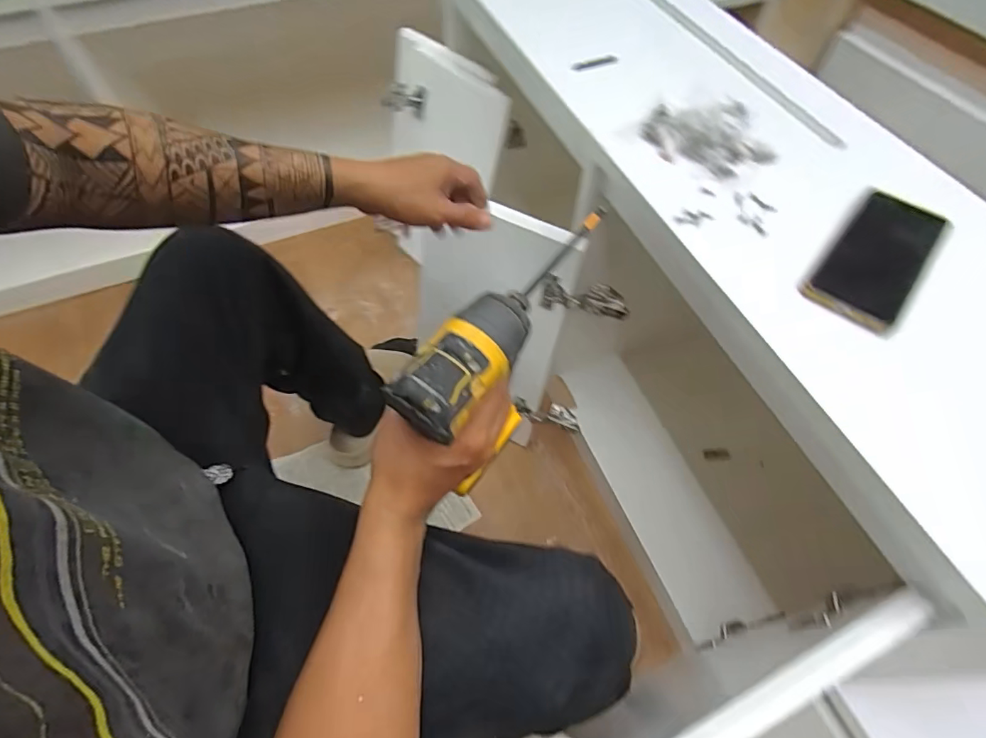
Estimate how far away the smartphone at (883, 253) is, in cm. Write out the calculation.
Edges: (902, 199), (840, 316)
Real size across the view: about 12.3 cm
Apparent size = sqrt((902 - 840)^2 + (316 - 199)^2) = 132 px
Focal length: about 510 px
Distance from the camera = focal length * real size / apparent size = 510 * 12.3 / 132 = 47.5 cm
